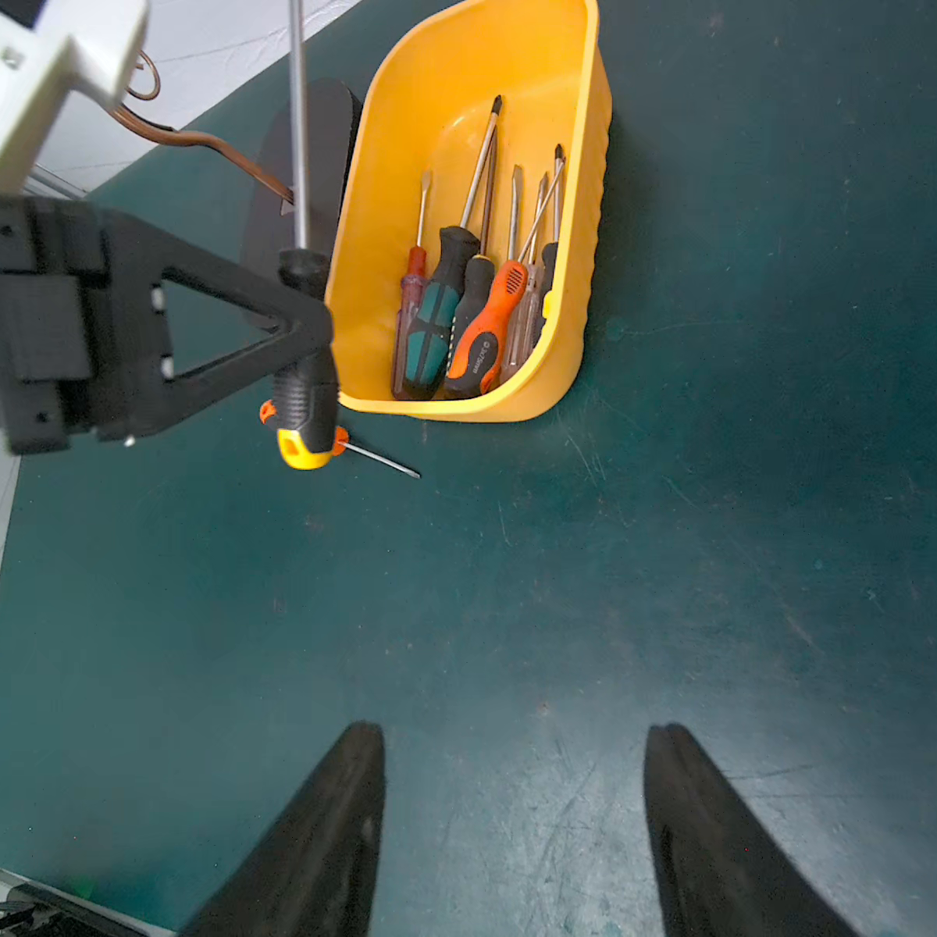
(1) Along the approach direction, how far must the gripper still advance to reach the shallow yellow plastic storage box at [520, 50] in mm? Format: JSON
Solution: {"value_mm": 372}
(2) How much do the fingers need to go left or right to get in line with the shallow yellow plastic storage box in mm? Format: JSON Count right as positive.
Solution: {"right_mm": 16}
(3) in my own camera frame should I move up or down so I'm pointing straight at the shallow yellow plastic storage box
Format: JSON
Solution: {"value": "up"}
